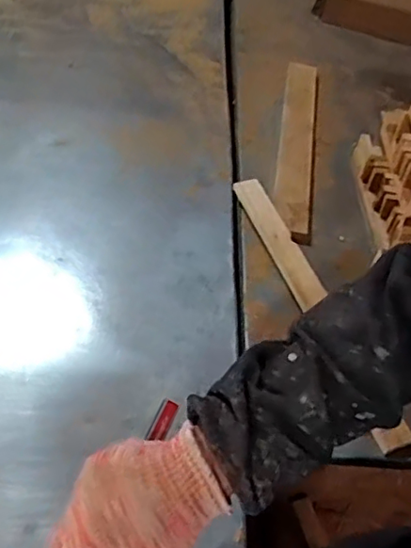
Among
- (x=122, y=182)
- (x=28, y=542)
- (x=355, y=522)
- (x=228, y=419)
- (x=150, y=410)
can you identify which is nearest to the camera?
(x=228, y=419)

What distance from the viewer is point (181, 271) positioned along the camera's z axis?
3.195ft

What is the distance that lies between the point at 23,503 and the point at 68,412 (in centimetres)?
12.7

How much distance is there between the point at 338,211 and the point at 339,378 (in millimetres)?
763

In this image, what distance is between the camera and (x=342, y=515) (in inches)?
55.91

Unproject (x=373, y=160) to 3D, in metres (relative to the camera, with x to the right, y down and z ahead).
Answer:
(0.313, -0.210, 1.093)

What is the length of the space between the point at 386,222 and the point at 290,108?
344 mm

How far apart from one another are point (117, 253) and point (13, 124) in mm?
417

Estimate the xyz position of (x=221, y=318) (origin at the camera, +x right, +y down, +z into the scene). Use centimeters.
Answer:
(2.5, 7.1, 92.0)

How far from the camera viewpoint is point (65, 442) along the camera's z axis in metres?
0.77

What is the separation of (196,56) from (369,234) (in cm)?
58.8

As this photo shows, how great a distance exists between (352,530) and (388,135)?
93.9 centimetres

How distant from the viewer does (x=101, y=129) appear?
1210 mm

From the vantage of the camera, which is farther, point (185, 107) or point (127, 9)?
point (127, 9)

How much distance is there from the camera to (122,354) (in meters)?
0.87

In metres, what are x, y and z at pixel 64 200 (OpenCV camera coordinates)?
(-0.252, -0.132, 1.044)

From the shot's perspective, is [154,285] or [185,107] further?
[185,107]

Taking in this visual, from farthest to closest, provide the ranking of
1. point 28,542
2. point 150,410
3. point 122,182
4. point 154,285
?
1. point 122,182
2. point 154,285
3. point 150,410
4. point 28,542

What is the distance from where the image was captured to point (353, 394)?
0.41m

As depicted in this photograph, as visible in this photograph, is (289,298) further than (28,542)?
Yes

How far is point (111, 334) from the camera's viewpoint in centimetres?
88.5

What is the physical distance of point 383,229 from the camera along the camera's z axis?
1.06m

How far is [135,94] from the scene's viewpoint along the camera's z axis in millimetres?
1292
